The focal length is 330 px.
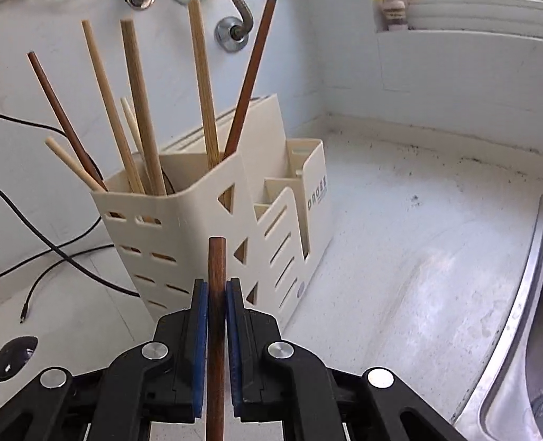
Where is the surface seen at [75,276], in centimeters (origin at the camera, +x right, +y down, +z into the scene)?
(-27.1, 8.2, 39.1)

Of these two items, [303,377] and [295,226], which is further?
[295,226]

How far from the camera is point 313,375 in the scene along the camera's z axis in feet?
0.24

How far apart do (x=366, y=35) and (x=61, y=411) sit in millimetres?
666

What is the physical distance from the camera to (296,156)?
1.124 ft

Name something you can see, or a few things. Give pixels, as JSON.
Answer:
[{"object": "dark brown chopstick", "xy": [214, 383]}]

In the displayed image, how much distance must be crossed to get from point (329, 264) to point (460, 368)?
0.18m

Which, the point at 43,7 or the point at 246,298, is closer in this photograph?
the point at 246,298

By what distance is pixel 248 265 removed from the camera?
0.660 ft

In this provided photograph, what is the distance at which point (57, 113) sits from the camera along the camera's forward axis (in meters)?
0.16

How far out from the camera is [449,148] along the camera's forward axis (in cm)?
51.6

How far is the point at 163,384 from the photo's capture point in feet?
0.22

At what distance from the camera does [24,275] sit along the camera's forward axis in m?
0.37

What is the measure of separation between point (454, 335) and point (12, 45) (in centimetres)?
58.5

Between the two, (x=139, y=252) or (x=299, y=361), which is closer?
(x=299, y=361)

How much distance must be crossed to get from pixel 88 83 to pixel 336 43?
484 mm

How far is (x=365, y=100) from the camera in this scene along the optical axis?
0.62 metres

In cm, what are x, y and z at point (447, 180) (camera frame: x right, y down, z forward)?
(27.1, -5.6, 44.2)
